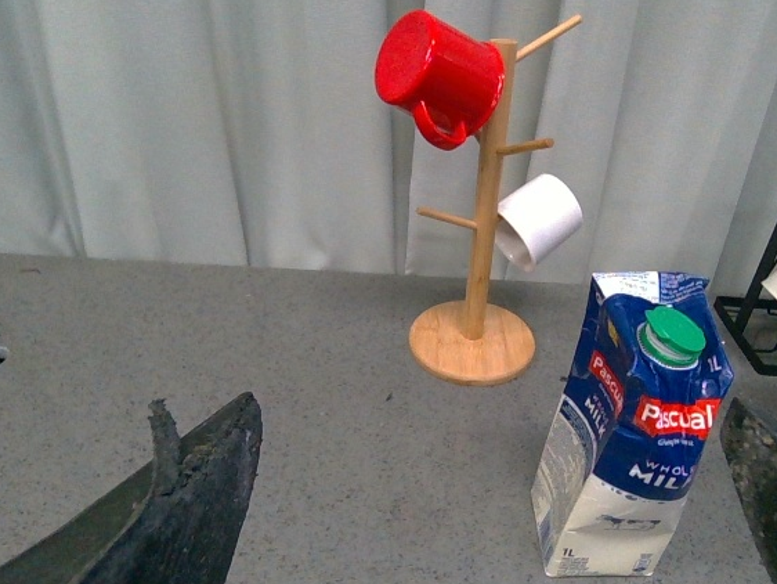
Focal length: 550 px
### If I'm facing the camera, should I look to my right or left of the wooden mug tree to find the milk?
left

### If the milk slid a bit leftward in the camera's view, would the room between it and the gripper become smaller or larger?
smaller

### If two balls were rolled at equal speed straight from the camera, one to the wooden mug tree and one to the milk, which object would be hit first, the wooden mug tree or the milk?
the milk

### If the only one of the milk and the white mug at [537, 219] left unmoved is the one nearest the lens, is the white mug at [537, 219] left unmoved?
no

